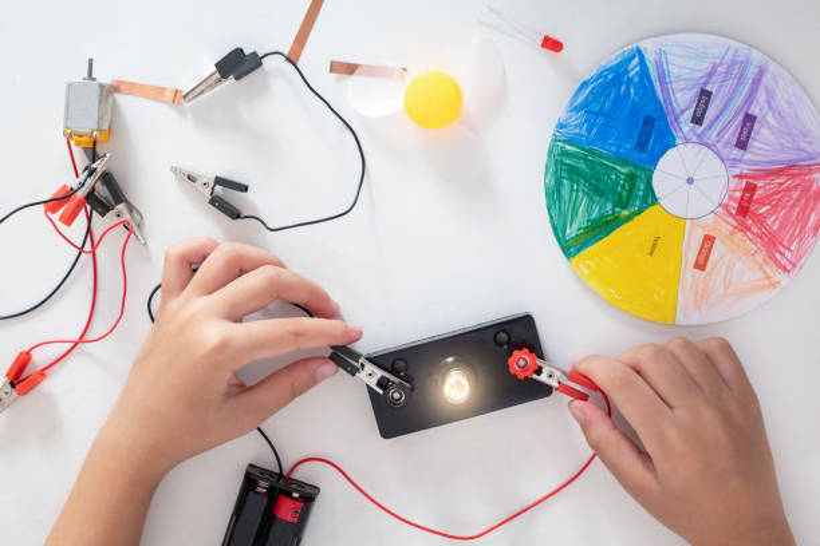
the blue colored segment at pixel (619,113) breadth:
2 inches
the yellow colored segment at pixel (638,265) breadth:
2 inches
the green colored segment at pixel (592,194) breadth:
2 inches
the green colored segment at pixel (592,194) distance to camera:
14 inches
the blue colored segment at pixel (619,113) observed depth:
13 inches
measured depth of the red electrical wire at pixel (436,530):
14 inches
